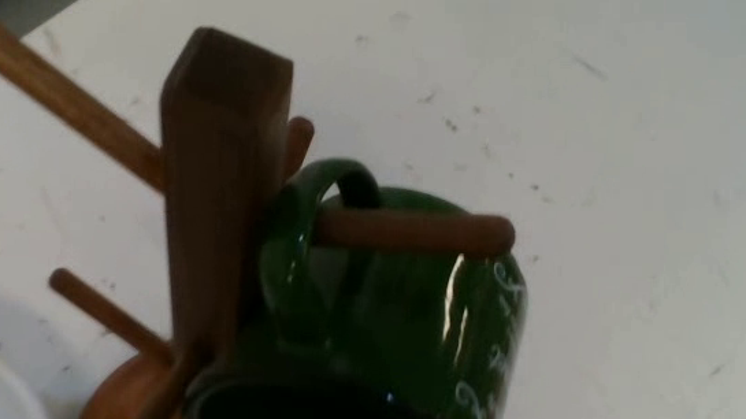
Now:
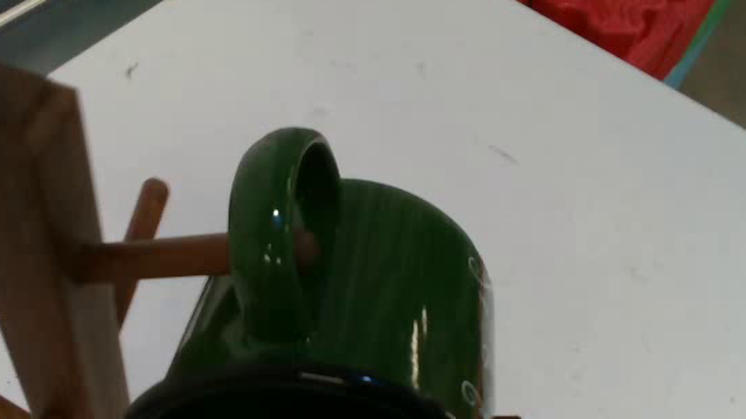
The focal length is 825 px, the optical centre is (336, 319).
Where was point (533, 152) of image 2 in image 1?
[620, 68]
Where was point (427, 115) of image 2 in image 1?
[513, 24]
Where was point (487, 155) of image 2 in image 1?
[574, 69]
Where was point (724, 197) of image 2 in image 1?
out of view
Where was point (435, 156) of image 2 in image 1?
[520, 69]
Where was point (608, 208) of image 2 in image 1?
[695, 132]
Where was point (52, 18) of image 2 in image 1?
out of view
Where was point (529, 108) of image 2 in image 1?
[618, 20]
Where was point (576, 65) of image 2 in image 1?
out of view
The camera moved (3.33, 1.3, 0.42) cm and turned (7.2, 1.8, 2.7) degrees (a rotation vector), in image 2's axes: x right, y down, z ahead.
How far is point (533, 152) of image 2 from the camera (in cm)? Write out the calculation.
Match in image 1: (620, 68)
Lens distortion: small
With the camera's turn undone = (620, 68) rotated by (-7.2, -1.8, -2.7) degrees = (574, 168)
Shift in x = 574 - 533 = 41 px
Pixels from centre = 574 - 336 = 238 px
Depth = (focal length × move right - pixels from centre × move ahead) / shift = (825 × 3.33 - 238 × 0.42) / 41 = (2747.25 - 99.96) / 41 = 2647.29 / 41 = 64.6 cm
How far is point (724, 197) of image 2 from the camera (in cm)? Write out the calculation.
Match in image 1: out of view, so can't triangulate
Depth by eye ≈ 64.8 cm
